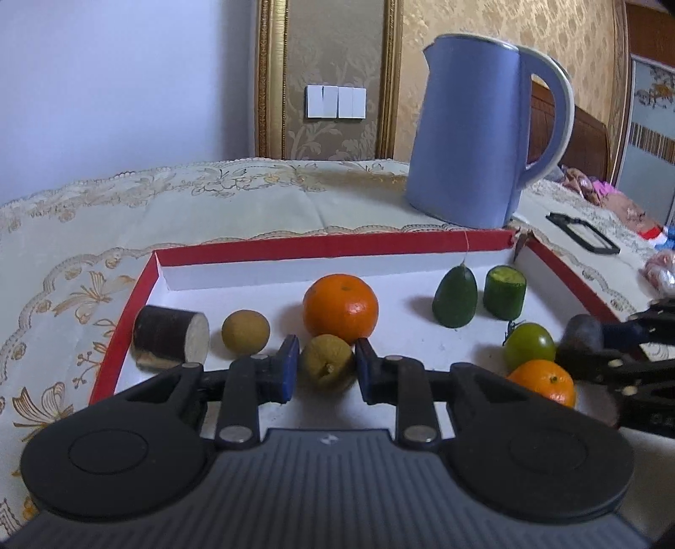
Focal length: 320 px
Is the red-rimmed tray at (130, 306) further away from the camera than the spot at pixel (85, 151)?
No
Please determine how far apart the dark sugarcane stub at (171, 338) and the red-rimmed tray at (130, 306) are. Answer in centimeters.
4.5 centimeters
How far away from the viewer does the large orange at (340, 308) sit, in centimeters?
16.1 centimeters
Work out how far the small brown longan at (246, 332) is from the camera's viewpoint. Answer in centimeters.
15.6 centimeters
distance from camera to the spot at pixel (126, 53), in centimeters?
53.8 centimeters
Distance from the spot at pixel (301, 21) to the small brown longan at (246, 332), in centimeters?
78.9 centimeters
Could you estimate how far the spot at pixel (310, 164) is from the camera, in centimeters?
52.7 centimeters
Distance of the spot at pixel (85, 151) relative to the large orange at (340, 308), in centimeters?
86.0 centimeters
